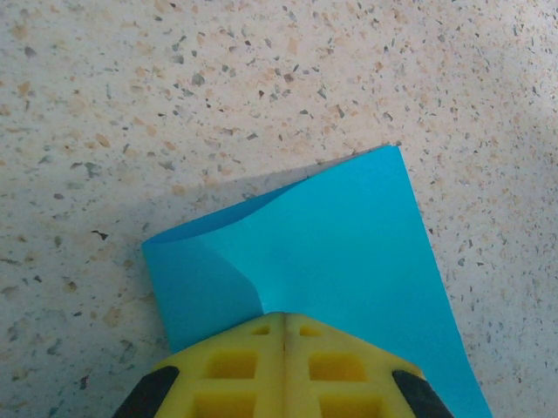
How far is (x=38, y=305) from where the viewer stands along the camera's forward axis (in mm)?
71

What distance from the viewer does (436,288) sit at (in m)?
0.129

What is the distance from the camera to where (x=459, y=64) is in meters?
0.148

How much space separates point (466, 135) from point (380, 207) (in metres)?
0.058

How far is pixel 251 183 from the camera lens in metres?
0.097

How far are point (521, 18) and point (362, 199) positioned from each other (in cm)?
15.1

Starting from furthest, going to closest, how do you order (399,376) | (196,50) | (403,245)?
(403,245) → (196,50) → (399,376)

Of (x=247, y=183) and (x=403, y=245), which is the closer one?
(x=247, y=183)

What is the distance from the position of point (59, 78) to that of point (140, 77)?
0.018m

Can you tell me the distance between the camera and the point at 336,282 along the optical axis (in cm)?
11.1

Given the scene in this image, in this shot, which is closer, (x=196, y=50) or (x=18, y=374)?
(x=18, y=374)

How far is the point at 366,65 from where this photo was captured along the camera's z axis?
12.2 centimetres

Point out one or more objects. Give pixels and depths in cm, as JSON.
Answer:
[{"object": "paper", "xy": [348, 252], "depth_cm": 11.5}]

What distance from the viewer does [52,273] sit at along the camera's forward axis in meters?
0.073

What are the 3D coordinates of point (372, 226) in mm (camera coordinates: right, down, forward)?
(33, 7, 121)

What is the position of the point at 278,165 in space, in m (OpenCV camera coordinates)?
(0.000, -0.013, 0.101)

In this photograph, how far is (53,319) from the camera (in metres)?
0.072

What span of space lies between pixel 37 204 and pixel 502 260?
0.170 m
